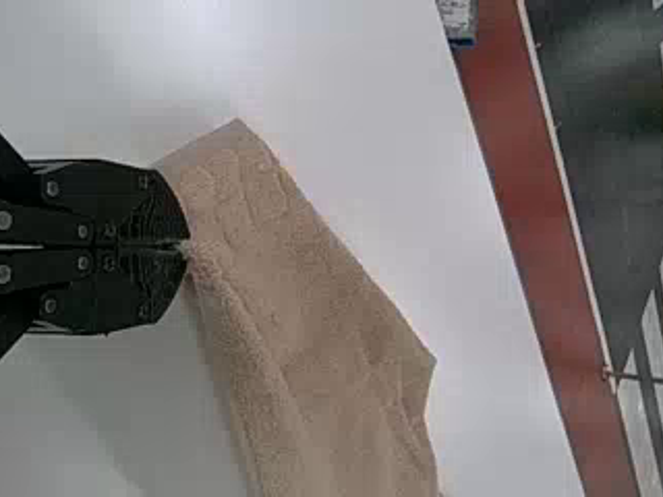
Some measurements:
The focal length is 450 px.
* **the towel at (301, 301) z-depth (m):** 0.342
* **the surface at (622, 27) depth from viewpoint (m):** 4.144
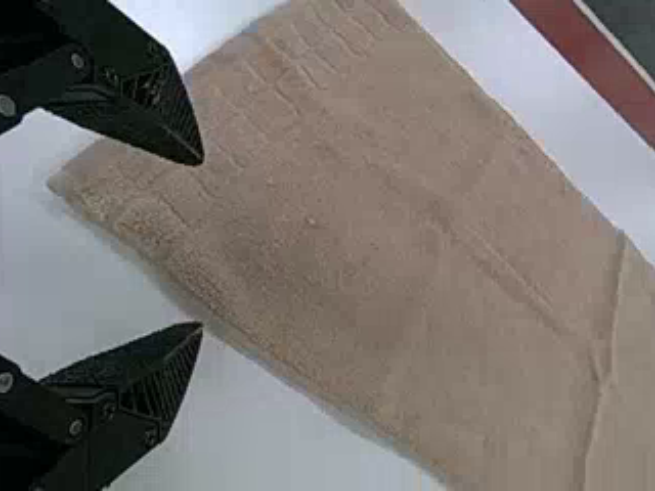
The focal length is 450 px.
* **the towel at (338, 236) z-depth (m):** 0.307
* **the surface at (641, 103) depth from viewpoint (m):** 2.577
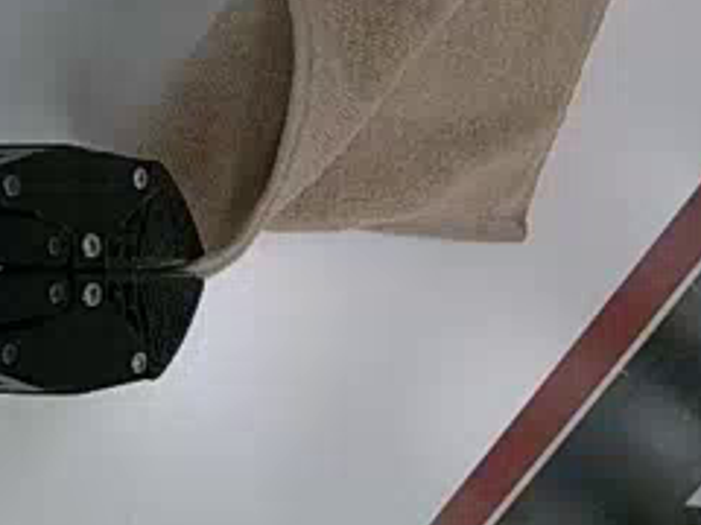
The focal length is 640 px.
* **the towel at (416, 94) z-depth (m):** 0.302
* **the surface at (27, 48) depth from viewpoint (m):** 0.218
